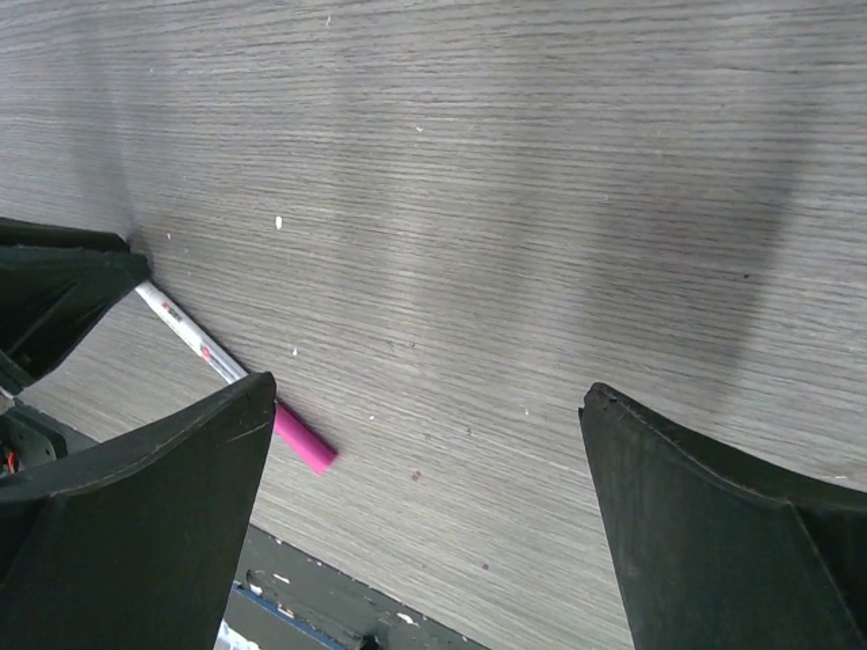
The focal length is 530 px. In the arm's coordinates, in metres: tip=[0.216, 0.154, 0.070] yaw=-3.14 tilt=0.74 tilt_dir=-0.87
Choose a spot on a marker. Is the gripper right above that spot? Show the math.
Marker: pixel (314, 452)
Going straight down, the gripper lands at: (505, 331)
Error right in the picture ~ -0.094 m
Error up in the picture ~ -0.080 m
Picture right, in the arm's axes = (cos(yaw), sin(yaw)) = (cos(-3.14), sin(-3.14)) = (-1.000, -0.002)
Picture up, in the arm's axes = (-sin(yaw), cos(yaw)) = (0.002, -1.000)
Move = error right * picture right + error up * picture up = -0.094 * (-1.000, -0.002) + (-0.080) * (0.002, -1.000) = (0.094, 0.080) m
New position = tip + move = (0.216, 0.154) + (0.094, 0.080) = (0.310, 0.234) m
Distance to move = sqrt(0.094**2 + 0.080**2) = 0.123 m
Lined up (within 0.02 m)? 0.123 >= 0.02, so no
